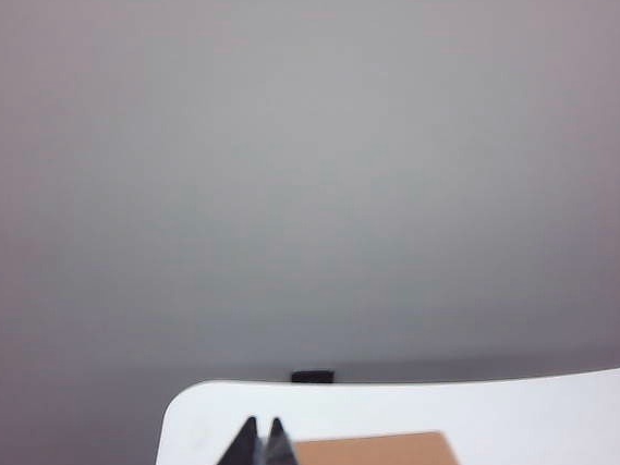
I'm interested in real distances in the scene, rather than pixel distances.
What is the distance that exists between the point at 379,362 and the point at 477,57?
23.67 inches

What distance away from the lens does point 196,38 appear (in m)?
0.707

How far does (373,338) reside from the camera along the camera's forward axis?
0.983 meters

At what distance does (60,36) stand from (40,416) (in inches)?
29.24

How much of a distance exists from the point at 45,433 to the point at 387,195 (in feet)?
2.792

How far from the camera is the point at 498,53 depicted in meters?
0.755

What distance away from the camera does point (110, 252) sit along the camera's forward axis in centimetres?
84.8

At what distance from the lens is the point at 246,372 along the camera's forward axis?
3.268 feet

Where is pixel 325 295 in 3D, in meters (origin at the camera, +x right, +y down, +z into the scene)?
(0.029, 0.119, 0.928)

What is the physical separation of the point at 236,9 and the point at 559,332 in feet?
2.826

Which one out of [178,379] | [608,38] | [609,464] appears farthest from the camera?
[178,379]

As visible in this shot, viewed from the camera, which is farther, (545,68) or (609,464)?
(545,68)

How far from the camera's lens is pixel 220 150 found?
784mm

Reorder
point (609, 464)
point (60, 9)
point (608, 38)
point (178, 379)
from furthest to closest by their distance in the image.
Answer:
point (178, 379)
point (608, 38)
point (60, 9)
point (609, 464)

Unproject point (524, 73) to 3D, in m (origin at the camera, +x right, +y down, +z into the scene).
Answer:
(0.332, -0.246, 0.772)

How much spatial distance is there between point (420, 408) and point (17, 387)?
814 mm

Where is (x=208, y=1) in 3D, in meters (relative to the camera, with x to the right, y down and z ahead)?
(-0.139, -0.317, 0.687)

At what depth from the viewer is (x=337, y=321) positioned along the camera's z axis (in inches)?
37.70

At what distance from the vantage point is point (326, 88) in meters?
0.756

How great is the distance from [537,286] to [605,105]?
34.8 centimetres

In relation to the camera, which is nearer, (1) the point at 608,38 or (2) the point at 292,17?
(2) the point at 292,17

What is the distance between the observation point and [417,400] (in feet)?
1.811
